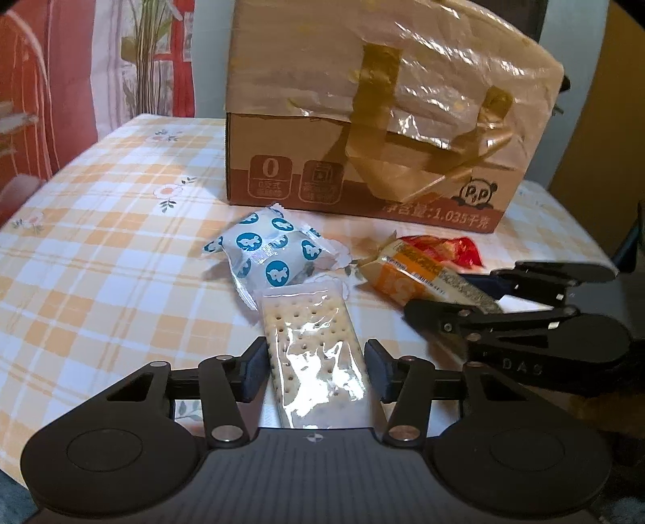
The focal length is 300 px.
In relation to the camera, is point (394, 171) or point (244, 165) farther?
point (244, 165)

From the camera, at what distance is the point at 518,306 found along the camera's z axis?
226 mm

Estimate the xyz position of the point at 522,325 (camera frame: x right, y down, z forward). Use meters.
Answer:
(0.104, 0.026, 0.124)

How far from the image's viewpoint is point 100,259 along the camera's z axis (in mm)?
195

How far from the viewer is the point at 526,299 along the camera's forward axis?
0.174m

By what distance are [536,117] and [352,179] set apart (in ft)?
0.644

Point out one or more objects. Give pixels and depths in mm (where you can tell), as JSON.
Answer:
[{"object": "red snack pack", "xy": [448, 250], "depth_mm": 243}, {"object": "clear-wrapped cracker pack", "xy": [313, 347]}, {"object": "checked table", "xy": [101, 250], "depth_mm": 202}, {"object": "panda logo", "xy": [477, 193], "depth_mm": 265}]

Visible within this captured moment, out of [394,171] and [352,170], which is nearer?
[394,171]

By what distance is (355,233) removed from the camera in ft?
0.863

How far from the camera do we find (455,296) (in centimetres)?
18.0

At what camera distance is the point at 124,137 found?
0.373m

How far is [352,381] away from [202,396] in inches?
3.16

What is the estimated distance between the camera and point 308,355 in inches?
5.60

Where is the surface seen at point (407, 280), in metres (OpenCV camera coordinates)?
(0.061, 0.005, 0.192)

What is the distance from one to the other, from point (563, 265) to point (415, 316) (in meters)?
0.124

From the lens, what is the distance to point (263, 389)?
145 mm

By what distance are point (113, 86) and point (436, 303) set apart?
61.7 cm
